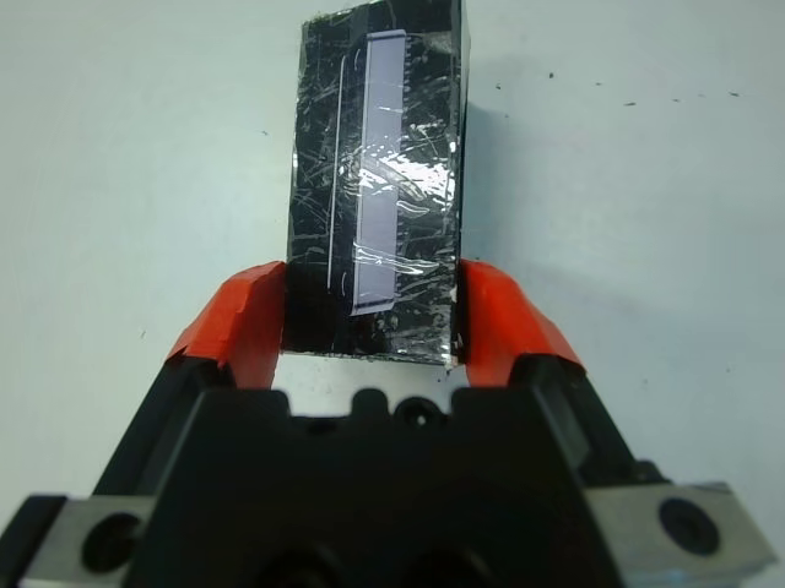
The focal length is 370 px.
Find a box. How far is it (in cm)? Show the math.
Location: (377, 174)
Opposite edges: (293, 175), (462, 182)
Span in pixels = √((462 - 293)² + (182 - 175)²) = 169 px
Actual span ≈ 5.4 cm
Distance from the camera = focal length × actual span / span in pixels = 370 × 5.4 / 169 = 11.8 cm
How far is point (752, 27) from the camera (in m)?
0.123
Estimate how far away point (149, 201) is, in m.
0.153
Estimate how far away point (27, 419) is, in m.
0.148
